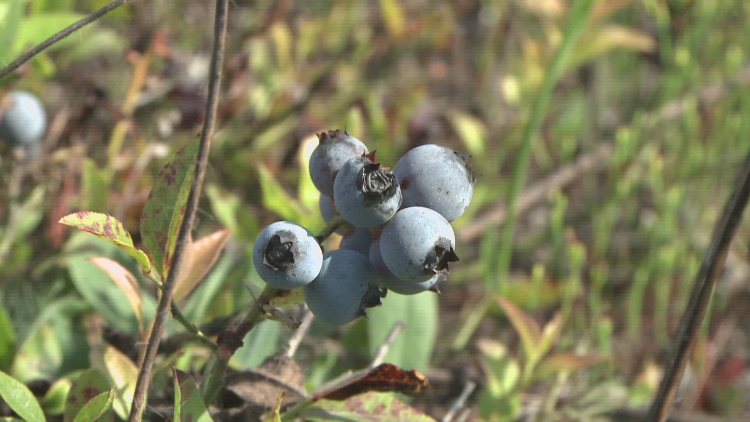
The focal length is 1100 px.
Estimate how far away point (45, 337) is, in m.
0.181
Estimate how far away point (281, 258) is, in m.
0.126
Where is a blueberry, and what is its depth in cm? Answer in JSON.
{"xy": [343, 287], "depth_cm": 12.8}
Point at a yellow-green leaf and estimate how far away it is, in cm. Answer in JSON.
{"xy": [107, 232], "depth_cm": 13.1}
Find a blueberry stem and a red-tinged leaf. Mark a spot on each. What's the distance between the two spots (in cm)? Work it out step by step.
Blueberry stem: pixel (242, 331), depth: about 13.8 cm
Red-tinged leaf: pixel (167, 207), depth: about 14.0 cm
Offset in the image plane: about 1.8 cm
Depth offset = 14.0 - 13.8 = 0.2 cm
Distance = sqrt(offset in the image plane^2 + depth offset^2) = sqrt(1.8^2 + 0.2^2) = 1.8 cm
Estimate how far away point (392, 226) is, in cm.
12.7
